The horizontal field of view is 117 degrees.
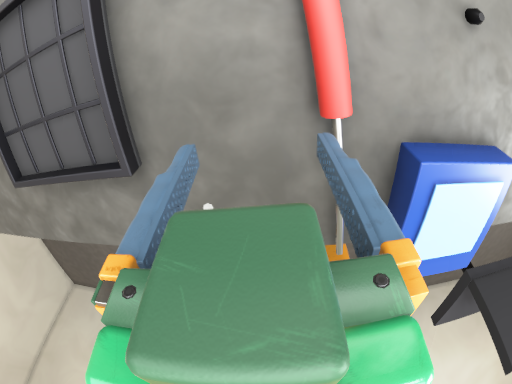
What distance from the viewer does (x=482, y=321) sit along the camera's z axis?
1165 millimetres

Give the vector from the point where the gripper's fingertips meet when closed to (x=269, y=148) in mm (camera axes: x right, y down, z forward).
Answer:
(11, -9, 53)

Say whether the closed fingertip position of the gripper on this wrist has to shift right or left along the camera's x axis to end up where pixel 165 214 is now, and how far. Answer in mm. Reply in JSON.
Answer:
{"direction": "left", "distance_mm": 41}

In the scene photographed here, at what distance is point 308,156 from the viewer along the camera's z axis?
221 millimetres

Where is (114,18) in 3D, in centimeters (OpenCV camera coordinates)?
(-12.0, -14.7, 15.4)

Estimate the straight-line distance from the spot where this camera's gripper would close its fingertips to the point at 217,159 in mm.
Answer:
71

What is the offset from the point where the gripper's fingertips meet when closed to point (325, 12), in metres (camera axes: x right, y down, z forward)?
(0.045, -0.089, -0.035)

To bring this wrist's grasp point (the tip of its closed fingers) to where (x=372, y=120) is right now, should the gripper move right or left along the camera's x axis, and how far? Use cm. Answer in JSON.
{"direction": "right", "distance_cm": 10.1}

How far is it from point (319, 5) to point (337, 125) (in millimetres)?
92

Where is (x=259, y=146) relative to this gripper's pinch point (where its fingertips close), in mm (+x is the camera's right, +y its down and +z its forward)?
(3, -11, 52)

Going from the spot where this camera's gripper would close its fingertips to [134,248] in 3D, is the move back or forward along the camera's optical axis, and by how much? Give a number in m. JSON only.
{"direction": "back", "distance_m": 0.079}

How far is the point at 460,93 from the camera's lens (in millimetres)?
170

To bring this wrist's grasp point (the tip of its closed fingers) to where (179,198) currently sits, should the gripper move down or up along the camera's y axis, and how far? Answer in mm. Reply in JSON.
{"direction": "down", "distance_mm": 32}

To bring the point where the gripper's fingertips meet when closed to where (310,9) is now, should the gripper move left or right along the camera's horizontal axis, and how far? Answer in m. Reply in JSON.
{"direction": "right", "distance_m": 0.036}

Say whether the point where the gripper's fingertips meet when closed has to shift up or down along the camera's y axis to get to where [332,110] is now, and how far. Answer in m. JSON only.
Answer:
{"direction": "up", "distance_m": 0.031}

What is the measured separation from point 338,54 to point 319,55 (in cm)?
1.3

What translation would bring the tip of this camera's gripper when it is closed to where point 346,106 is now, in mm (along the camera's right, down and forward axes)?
(66, -34, 3)

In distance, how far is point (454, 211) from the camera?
0.624 feet

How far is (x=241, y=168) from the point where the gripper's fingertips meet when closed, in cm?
6.7
